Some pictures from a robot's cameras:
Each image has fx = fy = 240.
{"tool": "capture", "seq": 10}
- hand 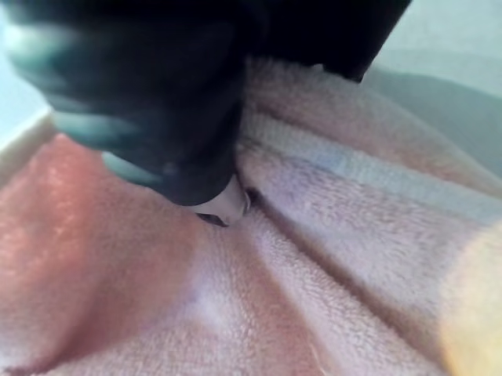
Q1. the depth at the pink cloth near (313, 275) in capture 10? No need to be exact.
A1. 0.10 meters

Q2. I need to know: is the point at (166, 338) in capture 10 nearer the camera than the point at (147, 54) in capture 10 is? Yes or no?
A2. No

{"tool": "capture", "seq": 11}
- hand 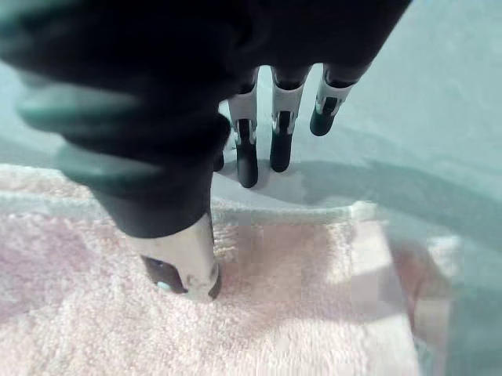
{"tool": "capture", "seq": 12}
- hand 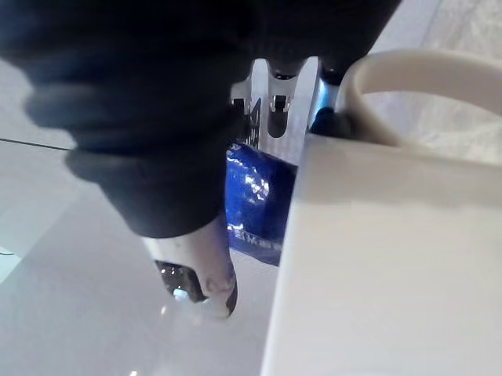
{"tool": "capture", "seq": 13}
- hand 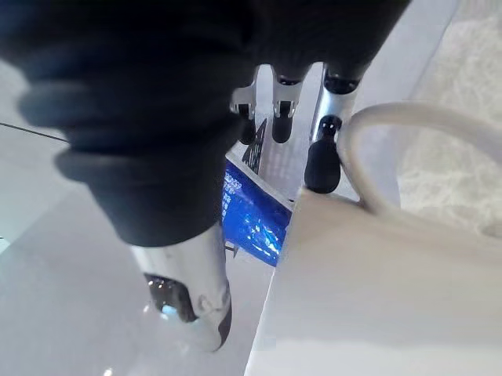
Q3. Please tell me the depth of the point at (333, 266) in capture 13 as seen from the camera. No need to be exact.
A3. 0.09 meters

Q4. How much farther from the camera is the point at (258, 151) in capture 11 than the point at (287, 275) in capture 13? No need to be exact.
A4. 0.05 meters

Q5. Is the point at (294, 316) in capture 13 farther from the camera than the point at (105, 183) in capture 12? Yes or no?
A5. Yes

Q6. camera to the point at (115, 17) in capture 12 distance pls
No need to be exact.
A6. 0.04 meters

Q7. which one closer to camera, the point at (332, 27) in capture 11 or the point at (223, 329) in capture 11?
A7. The point at (332, 27) in capture 11

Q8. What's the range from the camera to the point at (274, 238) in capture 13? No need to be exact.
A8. 0.12 meters

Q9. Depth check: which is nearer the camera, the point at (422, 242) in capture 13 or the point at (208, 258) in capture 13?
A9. The point at (208, 258) in capture 13

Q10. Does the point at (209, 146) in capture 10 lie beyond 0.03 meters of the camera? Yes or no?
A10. Yes

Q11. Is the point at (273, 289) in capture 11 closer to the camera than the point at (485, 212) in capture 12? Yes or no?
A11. No

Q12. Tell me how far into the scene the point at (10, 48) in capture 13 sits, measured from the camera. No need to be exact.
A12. 0.04 meters

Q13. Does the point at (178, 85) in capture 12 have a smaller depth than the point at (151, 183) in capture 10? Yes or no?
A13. Yes

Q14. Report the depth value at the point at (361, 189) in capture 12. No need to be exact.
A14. 0.07 meters

